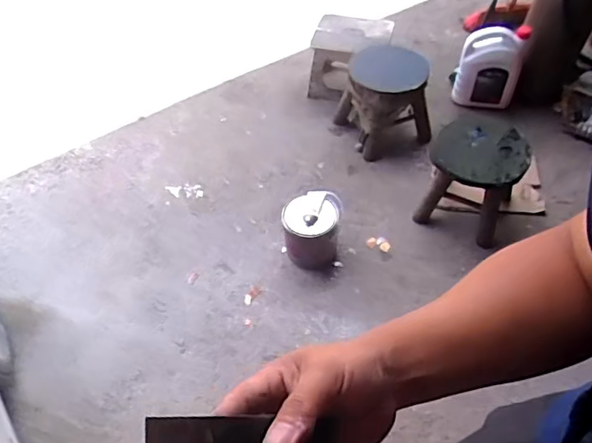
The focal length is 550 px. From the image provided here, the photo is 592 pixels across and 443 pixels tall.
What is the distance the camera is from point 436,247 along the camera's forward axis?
1.72m

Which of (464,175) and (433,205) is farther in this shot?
(433,205)

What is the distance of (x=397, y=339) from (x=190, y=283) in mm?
1288

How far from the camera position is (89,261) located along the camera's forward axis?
1.69 metres

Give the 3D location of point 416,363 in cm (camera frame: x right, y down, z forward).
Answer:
(8.5, 10.0, 39.0)

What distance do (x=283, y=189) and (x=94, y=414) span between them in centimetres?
89.5

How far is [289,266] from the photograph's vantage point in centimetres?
164.1

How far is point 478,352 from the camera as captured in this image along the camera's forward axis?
1.324 ft

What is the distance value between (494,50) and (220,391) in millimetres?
1506

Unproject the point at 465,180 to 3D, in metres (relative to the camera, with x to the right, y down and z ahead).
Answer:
(0.472, -0.115, 1.541)

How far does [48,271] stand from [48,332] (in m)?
0.23

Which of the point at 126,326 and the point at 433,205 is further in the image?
the point at 433,205

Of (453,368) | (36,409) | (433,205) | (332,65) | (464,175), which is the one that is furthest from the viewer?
(332,65)

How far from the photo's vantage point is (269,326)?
59.81 inches

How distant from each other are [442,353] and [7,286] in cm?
155.3

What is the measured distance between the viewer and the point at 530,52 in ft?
6.10

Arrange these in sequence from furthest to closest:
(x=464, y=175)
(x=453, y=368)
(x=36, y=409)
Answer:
(x=464, y=175)
(x=36, y=409)
(x=453, y=368)

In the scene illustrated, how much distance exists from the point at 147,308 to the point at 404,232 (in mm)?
802

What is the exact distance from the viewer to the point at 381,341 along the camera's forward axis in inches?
15.41

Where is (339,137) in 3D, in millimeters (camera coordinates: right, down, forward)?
(161, -313, 2051)

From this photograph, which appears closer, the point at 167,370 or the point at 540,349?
the point at 540,349

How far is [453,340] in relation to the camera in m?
0.40

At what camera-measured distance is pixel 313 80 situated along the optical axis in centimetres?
215.6
